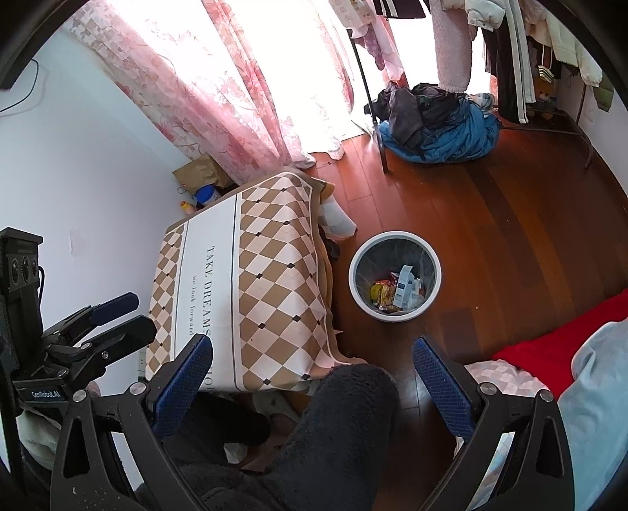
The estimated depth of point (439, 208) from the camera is 911 millimetres.
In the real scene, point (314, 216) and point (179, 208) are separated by 1043 millimetres, point to point.
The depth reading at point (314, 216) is 747 millimetres.
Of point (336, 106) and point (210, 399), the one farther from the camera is point (336, 106).
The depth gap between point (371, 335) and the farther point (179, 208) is 496 millimetres.
